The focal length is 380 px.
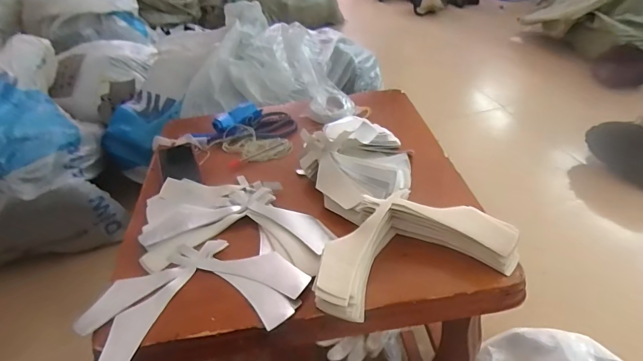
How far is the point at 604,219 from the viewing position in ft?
4.155

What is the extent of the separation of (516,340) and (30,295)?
4.189 ft

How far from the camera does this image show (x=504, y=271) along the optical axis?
0.561 metres

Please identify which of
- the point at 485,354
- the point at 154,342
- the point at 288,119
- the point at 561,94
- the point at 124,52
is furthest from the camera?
the point at 561,94

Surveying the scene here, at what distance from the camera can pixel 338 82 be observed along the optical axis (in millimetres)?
1456

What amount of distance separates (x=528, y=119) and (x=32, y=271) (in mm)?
2475

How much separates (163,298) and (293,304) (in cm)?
19.3

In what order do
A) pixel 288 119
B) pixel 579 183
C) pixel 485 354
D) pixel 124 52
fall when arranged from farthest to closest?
pixel 124 52 → pixel 579 183 → pixel 288 119 → pixel 485 354

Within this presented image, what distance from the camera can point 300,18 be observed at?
2391mm

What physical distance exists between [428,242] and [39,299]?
113.2 cm

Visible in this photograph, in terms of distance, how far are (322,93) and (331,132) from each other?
0.184 metres

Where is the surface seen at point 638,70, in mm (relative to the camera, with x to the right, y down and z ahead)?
(1466, -511, 1778)

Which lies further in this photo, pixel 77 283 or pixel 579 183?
pixel 579 183

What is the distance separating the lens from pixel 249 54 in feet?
3.986

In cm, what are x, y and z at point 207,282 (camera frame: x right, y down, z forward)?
(-17.2, 15.4, 58.0)

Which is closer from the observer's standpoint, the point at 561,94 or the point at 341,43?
the point at 341,43

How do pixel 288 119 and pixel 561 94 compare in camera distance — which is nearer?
pixel 288 119

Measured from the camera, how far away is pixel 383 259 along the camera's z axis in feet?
1.934

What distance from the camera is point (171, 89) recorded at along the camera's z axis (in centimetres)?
134.1

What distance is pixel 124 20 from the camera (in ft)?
6.678

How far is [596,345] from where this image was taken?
2.453 feet

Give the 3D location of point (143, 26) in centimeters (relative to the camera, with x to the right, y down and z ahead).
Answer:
(-99.0, -85.5, 213.6)

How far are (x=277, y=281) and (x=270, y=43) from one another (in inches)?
35.50
